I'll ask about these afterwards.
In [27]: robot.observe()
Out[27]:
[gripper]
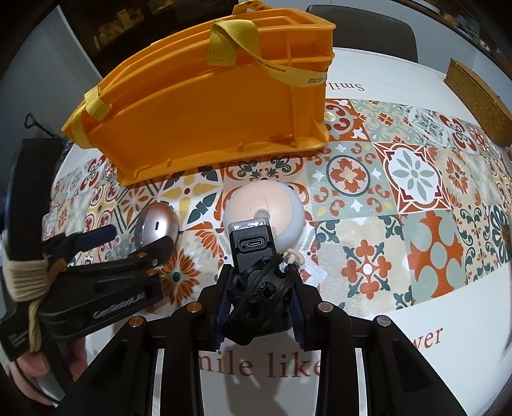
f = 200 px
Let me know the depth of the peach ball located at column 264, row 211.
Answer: 15.6 cm
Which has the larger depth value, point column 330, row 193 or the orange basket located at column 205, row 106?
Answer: point column 330, row 193
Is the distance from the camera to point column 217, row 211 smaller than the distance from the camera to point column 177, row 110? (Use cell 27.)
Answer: nope
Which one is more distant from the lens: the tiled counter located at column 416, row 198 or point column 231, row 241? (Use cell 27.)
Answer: the tiled counter located at column 416, row 198
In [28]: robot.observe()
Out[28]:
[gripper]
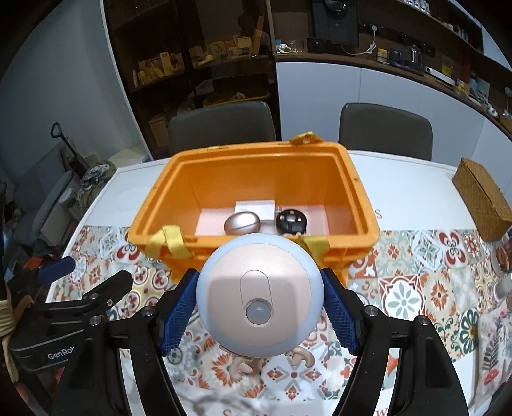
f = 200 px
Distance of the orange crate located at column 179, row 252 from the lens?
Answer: 19.4 cm
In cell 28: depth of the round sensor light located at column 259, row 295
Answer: 9.2 cm
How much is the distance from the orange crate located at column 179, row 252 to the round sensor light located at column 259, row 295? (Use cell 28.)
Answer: 13.2 cm
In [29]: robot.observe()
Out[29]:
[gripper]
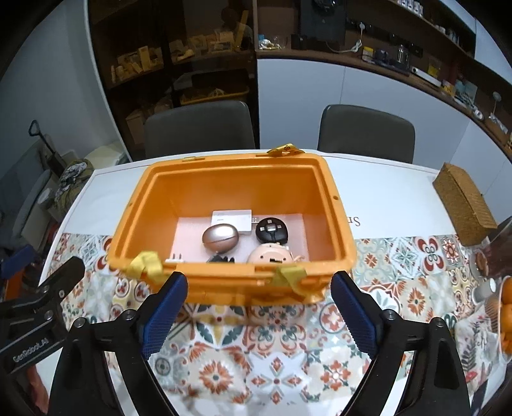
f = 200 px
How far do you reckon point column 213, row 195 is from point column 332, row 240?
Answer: 21.7 cm
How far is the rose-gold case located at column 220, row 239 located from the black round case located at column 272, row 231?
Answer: 8.8 cm
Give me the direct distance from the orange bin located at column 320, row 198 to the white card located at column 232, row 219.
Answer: 16.9 cm
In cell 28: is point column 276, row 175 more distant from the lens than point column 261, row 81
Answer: nope
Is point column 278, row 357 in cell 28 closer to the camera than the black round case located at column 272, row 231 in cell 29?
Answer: yep
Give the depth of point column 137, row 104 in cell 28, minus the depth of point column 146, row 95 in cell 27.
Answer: 74.5 cm
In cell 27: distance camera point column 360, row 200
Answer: 18.0 cm
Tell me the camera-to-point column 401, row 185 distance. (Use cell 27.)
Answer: 17.7 cm
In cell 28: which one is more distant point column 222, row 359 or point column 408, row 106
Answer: point column 408, row 106
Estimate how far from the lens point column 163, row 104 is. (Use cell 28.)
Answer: 102.5 cm
